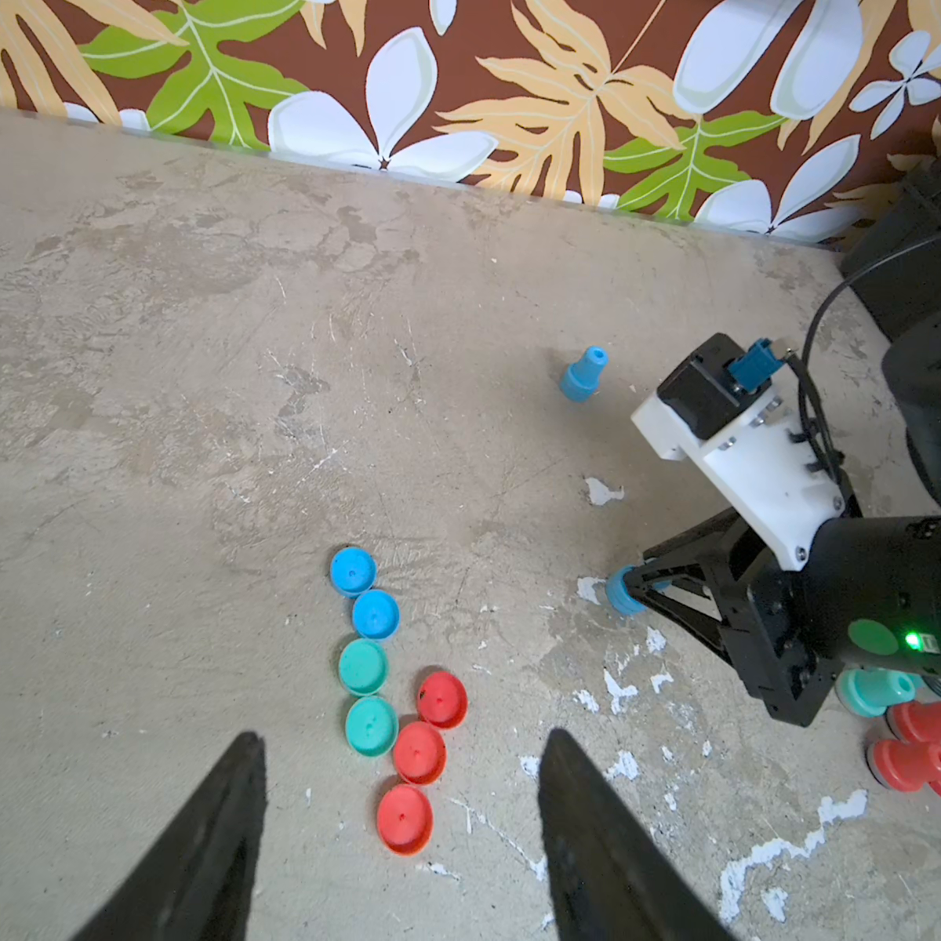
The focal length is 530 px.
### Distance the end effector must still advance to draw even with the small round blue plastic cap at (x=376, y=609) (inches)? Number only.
6.5

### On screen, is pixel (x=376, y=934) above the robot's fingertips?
no

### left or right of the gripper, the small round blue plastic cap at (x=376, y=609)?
left

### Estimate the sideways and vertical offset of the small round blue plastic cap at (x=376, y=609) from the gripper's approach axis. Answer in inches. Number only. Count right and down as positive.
-0.7, 4.4

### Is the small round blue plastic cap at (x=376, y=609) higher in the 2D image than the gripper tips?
yes

